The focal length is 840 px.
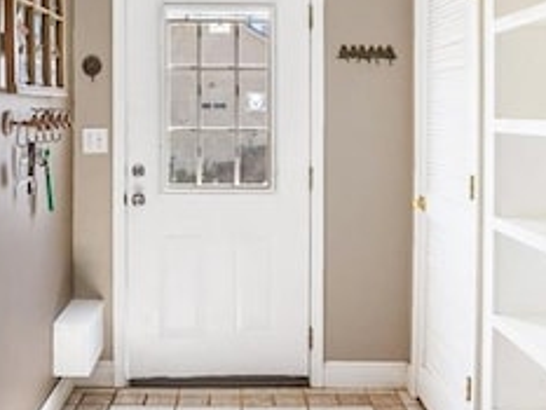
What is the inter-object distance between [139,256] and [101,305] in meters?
0.27

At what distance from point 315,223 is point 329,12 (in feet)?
3.19

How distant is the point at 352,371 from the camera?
396 cm

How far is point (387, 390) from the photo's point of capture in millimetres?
3939

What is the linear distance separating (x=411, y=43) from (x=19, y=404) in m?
2.22

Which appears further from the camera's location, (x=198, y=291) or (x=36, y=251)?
(x=198, y=291)

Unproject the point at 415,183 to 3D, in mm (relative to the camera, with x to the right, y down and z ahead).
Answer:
(637, -102, 3767)

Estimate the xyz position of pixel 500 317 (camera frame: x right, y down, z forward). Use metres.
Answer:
(0.69, 0.33, 2.61)

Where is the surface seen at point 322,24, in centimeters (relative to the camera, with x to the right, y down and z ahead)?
(23, -83, 376)

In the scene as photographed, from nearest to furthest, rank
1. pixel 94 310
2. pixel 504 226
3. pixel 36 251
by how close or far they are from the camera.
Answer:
pixel 504 226 → pixel 36 251 → pixel 94 310

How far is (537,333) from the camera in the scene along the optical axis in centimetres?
242

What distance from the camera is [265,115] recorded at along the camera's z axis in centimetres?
384

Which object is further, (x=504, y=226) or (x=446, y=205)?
(x=446, y=205)

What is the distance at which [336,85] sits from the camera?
382 centimetres

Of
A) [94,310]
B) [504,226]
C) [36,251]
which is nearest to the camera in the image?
[504,226]

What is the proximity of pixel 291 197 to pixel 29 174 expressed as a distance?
1.31m

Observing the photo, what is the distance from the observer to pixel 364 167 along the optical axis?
3879 millimetres

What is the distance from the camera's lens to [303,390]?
154 inches

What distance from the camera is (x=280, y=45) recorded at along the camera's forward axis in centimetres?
378

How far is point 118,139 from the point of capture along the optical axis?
3776 mm

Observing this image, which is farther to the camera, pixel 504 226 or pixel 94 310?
pixel 94 310

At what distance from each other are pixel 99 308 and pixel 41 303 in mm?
535

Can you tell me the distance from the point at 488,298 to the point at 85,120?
6.56 ft
